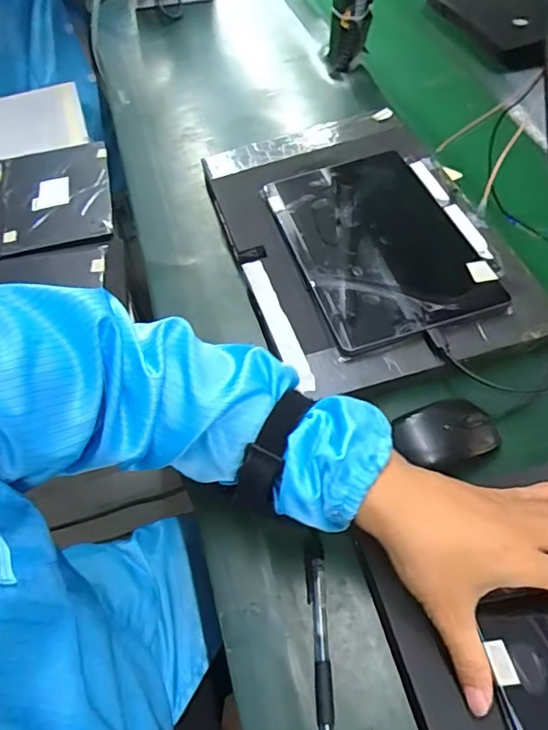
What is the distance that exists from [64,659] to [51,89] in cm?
107.6

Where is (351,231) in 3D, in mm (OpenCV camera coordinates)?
(81, -141, 559)

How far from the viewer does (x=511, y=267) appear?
1.783ft

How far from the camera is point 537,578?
34.1 cm

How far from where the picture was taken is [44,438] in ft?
0.993

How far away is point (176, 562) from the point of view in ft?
1.968

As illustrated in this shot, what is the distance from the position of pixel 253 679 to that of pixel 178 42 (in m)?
0.958

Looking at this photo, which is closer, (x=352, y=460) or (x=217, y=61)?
(x=352, y=460)

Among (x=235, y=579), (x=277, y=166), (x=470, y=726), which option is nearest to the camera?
(x=470, y=726)

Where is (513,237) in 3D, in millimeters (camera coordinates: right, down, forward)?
(279, -149, 634)

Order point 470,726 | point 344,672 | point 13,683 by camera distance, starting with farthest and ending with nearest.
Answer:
point 344,672
point 470,726
point 13,683

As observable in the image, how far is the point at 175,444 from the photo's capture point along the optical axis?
354mm

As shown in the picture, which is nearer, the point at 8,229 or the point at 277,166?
the point at 277,166

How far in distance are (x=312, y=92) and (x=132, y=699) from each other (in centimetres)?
79.1

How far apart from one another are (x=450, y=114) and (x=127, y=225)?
110.4 cm

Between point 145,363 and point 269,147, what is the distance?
1.410 ft

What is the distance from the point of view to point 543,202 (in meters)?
0.727

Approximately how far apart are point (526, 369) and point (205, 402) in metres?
0.329

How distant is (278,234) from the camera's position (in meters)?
0.580

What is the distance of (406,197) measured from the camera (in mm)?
583

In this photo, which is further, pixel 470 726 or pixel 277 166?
pixel 277 166

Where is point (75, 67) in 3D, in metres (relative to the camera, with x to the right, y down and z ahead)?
(-0.450, -0.674, 1.152)

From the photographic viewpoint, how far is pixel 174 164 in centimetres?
70.4
